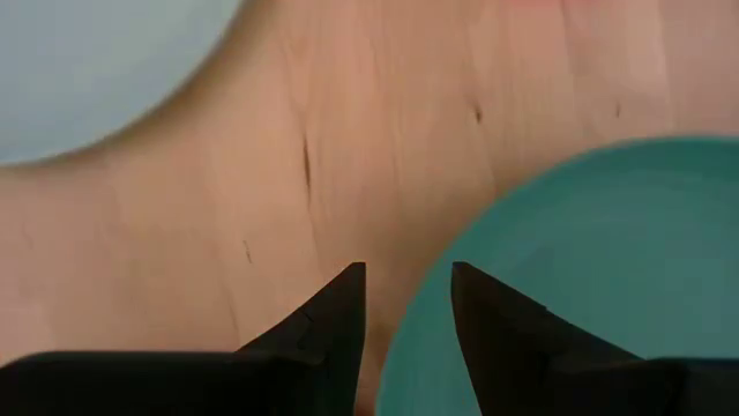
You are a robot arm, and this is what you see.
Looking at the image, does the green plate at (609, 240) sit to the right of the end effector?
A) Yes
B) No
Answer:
A)
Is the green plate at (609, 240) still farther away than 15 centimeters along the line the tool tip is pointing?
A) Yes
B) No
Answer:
B)
